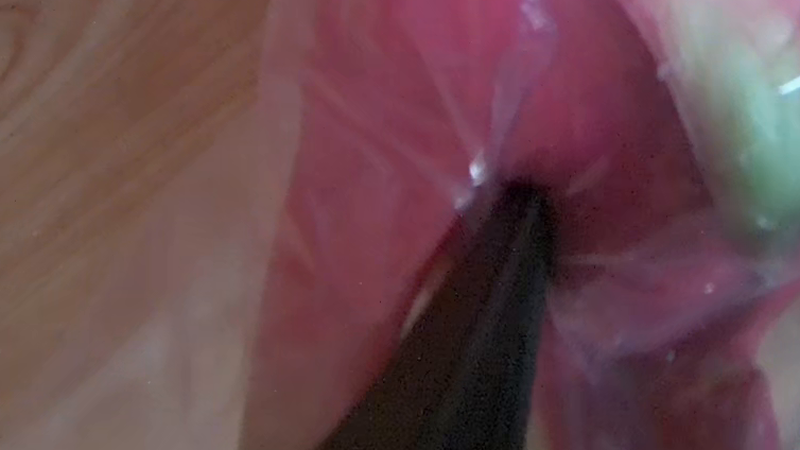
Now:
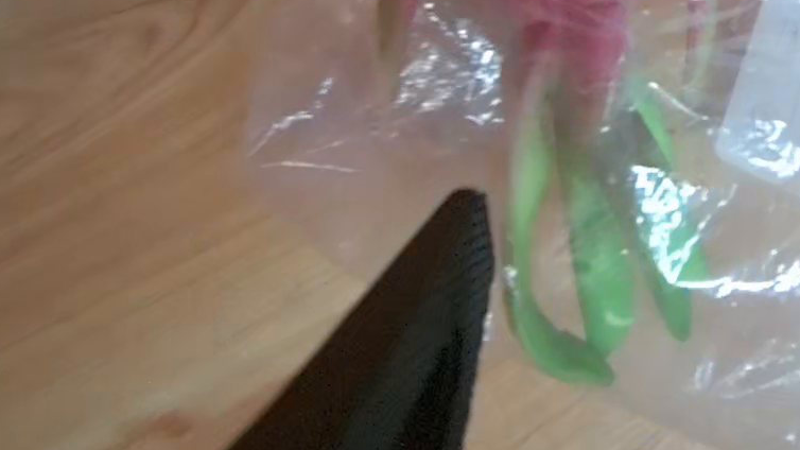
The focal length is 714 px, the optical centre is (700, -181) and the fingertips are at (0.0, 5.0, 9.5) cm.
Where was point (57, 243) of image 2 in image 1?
out of view
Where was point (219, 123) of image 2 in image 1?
[87, 191]
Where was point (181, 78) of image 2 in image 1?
[12, 133]
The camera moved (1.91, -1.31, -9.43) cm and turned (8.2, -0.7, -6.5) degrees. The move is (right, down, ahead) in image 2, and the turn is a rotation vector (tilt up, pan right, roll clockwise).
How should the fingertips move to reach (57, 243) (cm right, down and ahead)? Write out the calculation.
In image 1: out of view, so can't triangulate
Depth: about 23.1 cm
Right of the camera: about -20.9 cm
Down from the camera: about 12.9 cm
From the fingertips = (right, down, depth) - fingertips = (-20.9, 12.9, 23.1) - (0.0, 5.0, 9.5) = (-20.9, 7.9, 13.6) cm
Would the fingertips close on that exact spot? no
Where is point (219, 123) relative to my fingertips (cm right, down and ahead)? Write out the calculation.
In image 1: (87, 191)
Lens distortion: small
With the camera's turn undone = (87, 191) rotated by (-8.2, 0.7, 6.5) degrees = (5, 247)
Disparity in x = 5 - 219 = -214 px
Pixels from centre = 5 - 700 = -695 px
Depth = (focal length * move right - pixels from centre * move ahead) / disparity = (714 * 1.91 - (-695) * (-9.43)) / (-214) = (1363.74 - 6553.85) / (-214) = -5190.11 / (-214) = 24.3 cm
Right of the camera: about -16.4 cm
Down from the camera: about 9.7 cm
From the fingertips = (right, down, depth) - fingertips = (-16.4, 9.7, 24.3) - (0.0, 5.0, 9.5) = (-16.4, 4.7, 14.8) cm
Would the fingertips close on that exact spot? no
